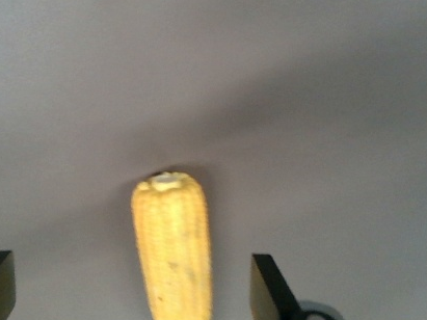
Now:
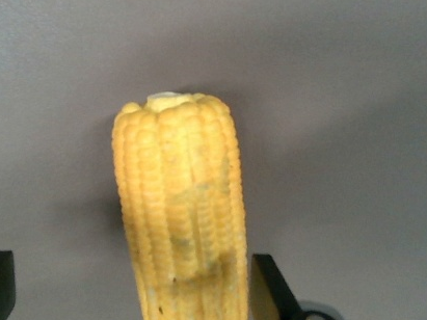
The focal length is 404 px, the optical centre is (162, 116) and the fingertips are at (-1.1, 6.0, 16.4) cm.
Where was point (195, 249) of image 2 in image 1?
[181, 268]
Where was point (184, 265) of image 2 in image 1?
[174, 276]
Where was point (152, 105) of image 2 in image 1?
[155, 186]
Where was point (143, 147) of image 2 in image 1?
[152, 213]
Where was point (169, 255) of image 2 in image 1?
[166, 270]
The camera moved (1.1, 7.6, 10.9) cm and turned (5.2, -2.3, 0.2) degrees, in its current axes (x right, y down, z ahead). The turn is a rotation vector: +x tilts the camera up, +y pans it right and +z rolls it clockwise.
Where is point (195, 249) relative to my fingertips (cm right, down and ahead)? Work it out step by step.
Match in image 1: (181, 268)
Lens distortion: small
Corrected for the turn = (181, 268) rotated by (-5.2, 2.3, -0.2) degrees = (199, 312)
Disparity in y = 312 − 249 = 63 px
Pixels from centre = 312 − 116 = 196 px
Depth = (focal length × move down − pixels from centre × move ahead) / disparity = (404 × 7.6 − 196 × 10.9) / 63 = (3070.4 − 2136.4) / 63 = 934 / 63 = 14.8 cm
Right of the camera = (x − centre x) × depth / focal length = (195 − 162) × 14.8 / 404 = 1.2 cm
Down from the camera = (y − centre y) × depth / focal length = (249 − 116) × 14.8 / 404 = 4.9 cm
Offset = (right, down, depth) − fingertips = (1.2, 4.9, 14.8) − (-1.1, 6.0, 16.4) = (2.3, -1.1, -1.6) cm
Would closing now pinch that exact spot? maybe
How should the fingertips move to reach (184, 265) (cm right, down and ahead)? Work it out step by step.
Match in image 1: (174, 276)
Lens distortion: small
Corrected for the turn = (174, 276) rotated by (-5.2, 2.3, -0.2) degrees = (192, 320)
Disparity in y = 320 − 265 = 55 px
Pixels from centre = 320 − 116 = 204 px
Depth = (focal length × move down − pixels from centre × move ahead) / disparity = (404 × 7.6 − 204 × 10.9) / 55 = (3070.4 − 2223.6) / 55 = 846.8 / 55 = 15.4 cm
Right of the camera = (x − centre x) × depth / focal length = (184 − 162) × 15.4 / 404 = 0.8 cm
Down from the camera = (y − centre y) × depth / focal length = (265 − 116) × 15.4 / 404 = 5.7 cm
Offset = (right, down, depth) − fingertips = (0.8, 5.7, 15.4) − (-1.1, 6.0, 16.4) = (1.9, -0.3, -1.0) cm
Would closing now pinch that exact spot? yes
